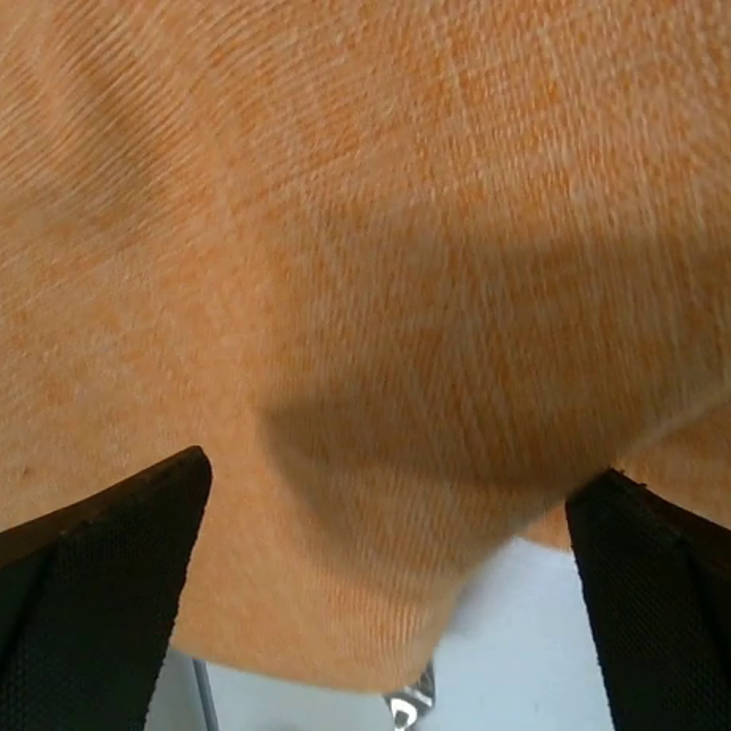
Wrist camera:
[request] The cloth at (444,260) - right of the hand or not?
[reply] Yes
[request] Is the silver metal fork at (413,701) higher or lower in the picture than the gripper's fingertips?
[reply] Lower
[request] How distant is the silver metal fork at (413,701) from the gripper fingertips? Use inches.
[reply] 6.9 in
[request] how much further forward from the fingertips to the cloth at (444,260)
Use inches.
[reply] 0.2 in
